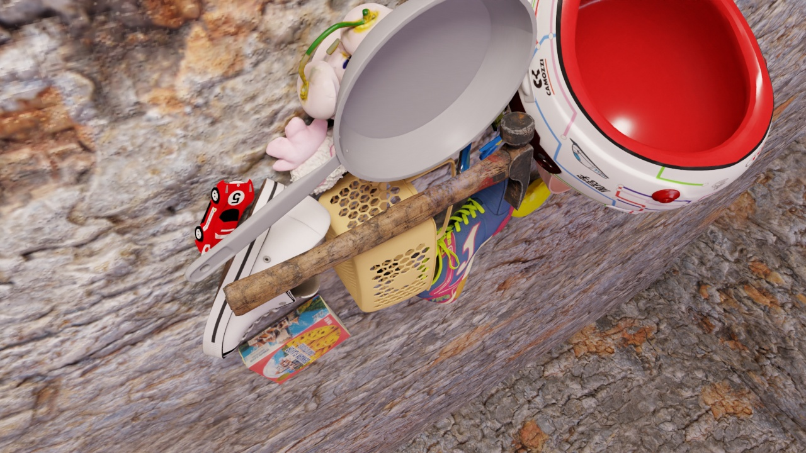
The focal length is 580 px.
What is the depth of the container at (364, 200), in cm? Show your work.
Edge pixels: (367, 181), (367, 312)
Actual span ≈ 16.2 cm
Span in pixels = 312 − 181 = 131 px
Depth = focal length × actual span ÷ span in pixels = 580 × 16.2 ÷ 131 = 71.7 cm
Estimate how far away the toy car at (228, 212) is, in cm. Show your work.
Edge pixels: (249, 179), (202, 253)
Actual span ≈ 8.8 cm
Span in pixels = √((249 − 202)² + (253 − 179)²) = 88 px
Depth = focal length × actual span ÷ span in pixels = 580 × 8.8 ÷ 88 = 58.0 cm
